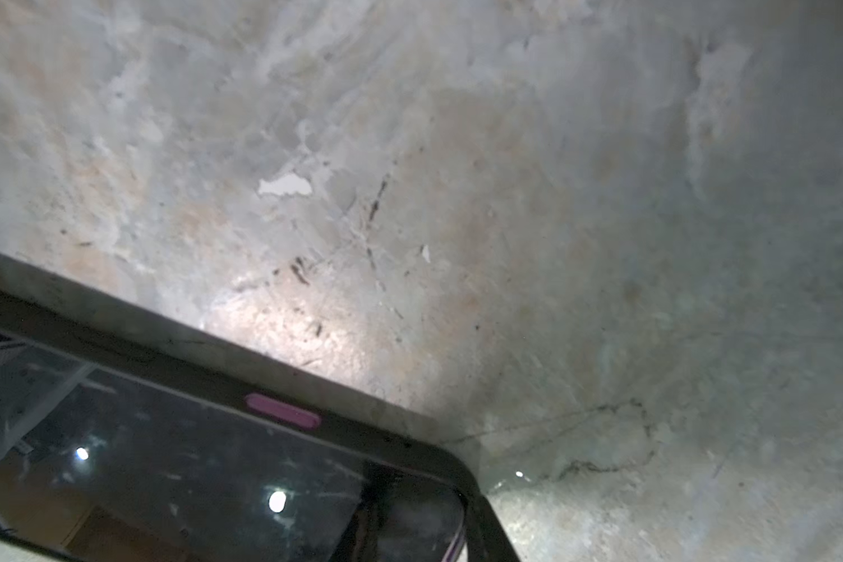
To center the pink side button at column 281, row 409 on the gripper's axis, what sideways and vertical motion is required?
3.2 centimetres left, 2.5 centimetres up
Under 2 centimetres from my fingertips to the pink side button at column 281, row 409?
nope
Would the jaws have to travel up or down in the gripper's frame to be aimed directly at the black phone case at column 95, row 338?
up
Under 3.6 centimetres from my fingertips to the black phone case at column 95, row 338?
nope
